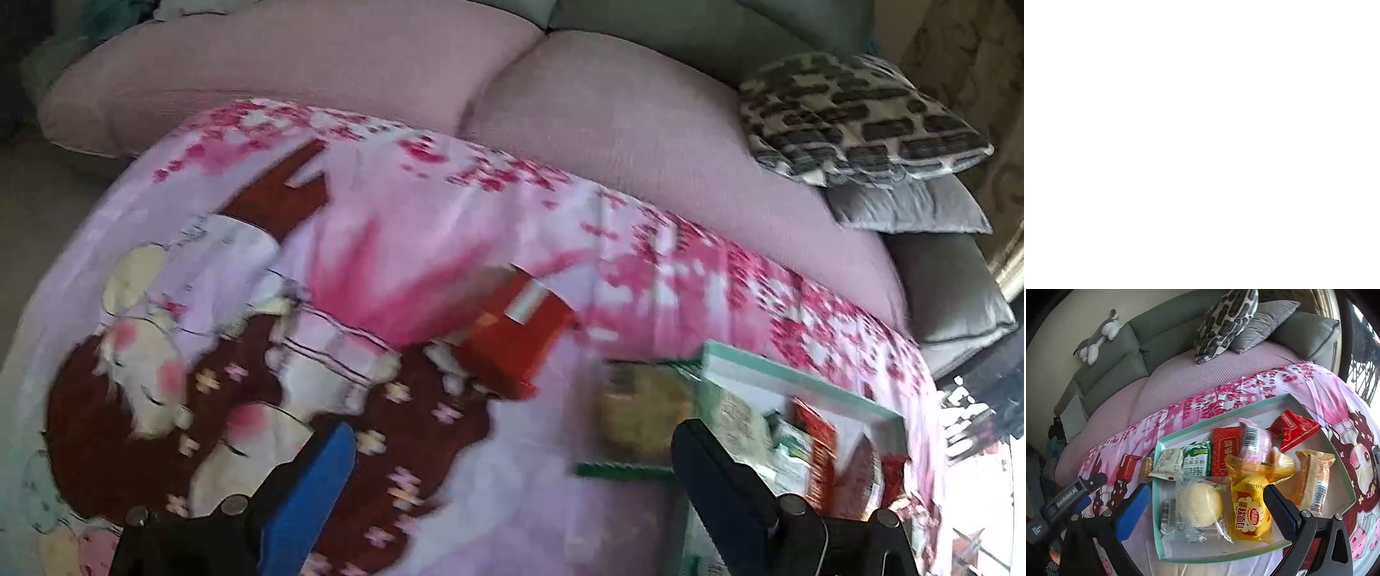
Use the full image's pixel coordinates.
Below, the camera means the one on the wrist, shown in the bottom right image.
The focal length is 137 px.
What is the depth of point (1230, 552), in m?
0.143
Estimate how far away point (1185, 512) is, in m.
0.150
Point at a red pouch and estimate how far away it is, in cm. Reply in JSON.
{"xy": [1294, 429], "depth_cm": 15.9}
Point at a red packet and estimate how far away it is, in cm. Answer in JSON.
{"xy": [1128, 467], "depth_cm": 28.2}
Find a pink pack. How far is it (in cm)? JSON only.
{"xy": [1256, 441], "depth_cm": 17.5}
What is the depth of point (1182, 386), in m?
0.429
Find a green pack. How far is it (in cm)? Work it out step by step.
Pixel: (1198, 459)
Opposite edges: (1183, 457), (1211, 458)
Size in the image = √((1211 − 1183)² + (458 − 457)²) = 28 px
True size ≈ 4.6 cm
Distance = focal length × true size ÷ size in the image = 137 × 4.6 ÷ 28 = 22.5 cm
